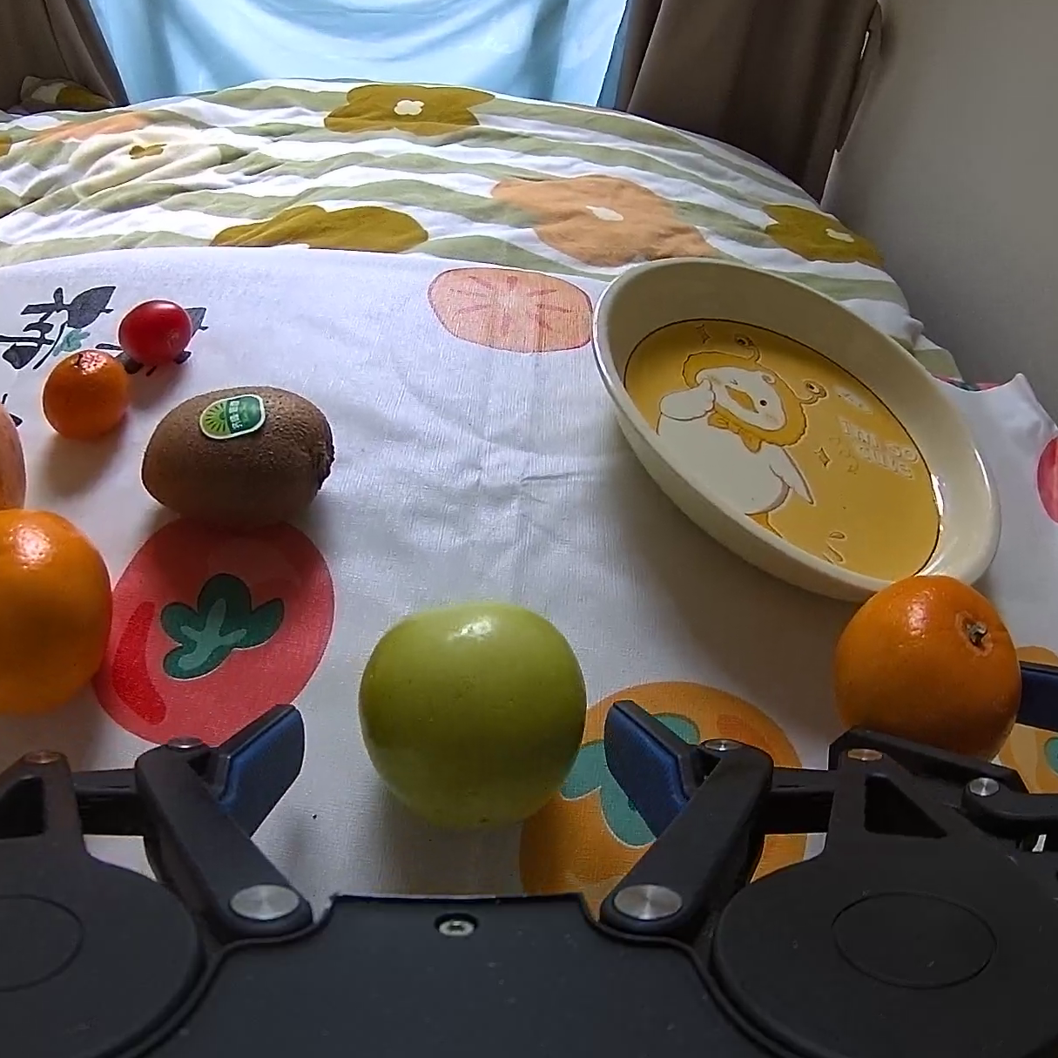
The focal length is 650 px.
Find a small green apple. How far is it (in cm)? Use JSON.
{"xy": [475, 701], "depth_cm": 12.6}
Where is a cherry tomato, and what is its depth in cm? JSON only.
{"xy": [155, 332], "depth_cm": 23.8}
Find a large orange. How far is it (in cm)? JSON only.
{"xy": [20, 590], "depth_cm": 13.9}
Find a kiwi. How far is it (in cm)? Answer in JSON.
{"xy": [232, 457], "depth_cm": 18.3}
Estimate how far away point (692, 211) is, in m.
0.778
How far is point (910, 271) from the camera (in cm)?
86.2
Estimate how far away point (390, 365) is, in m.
0.259
